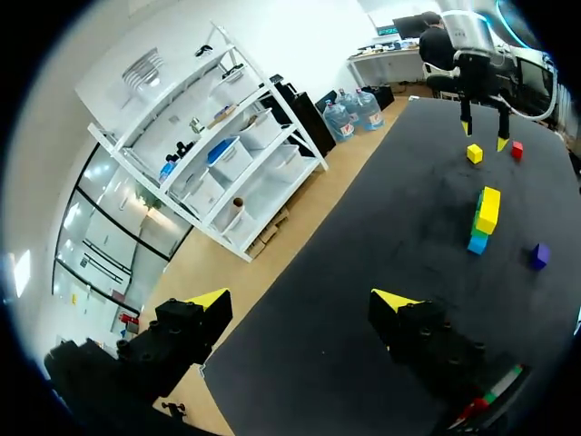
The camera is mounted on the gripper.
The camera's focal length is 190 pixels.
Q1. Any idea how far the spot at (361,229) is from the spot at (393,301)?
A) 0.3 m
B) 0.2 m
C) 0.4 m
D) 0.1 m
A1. A

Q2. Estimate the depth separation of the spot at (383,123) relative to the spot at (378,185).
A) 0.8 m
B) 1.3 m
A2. B

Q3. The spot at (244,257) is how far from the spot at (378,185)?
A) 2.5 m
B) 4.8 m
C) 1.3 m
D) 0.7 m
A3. C

